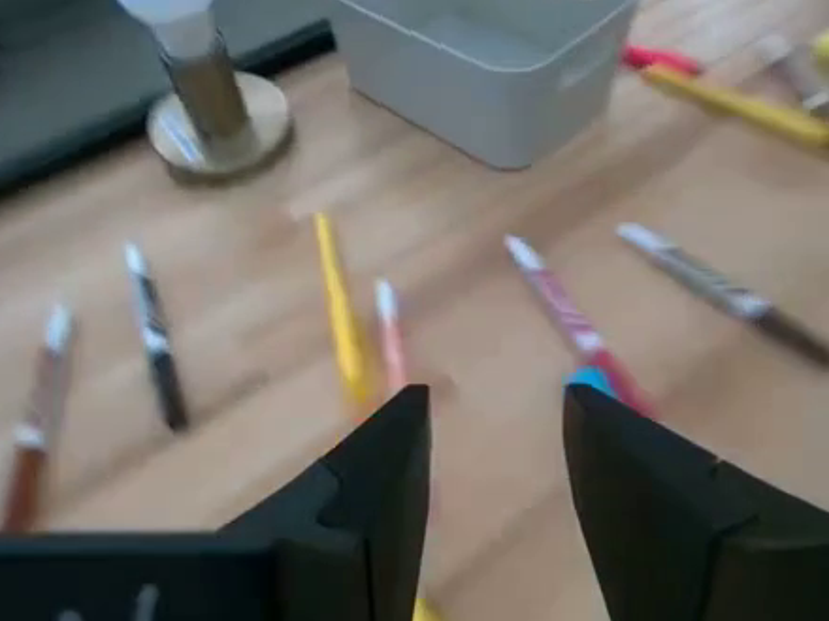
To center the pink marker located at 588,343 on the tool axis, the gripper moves 0.064 m to the right and 0.069 m down.
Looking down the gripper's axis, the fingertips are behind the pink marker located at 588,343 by 0.197 m.
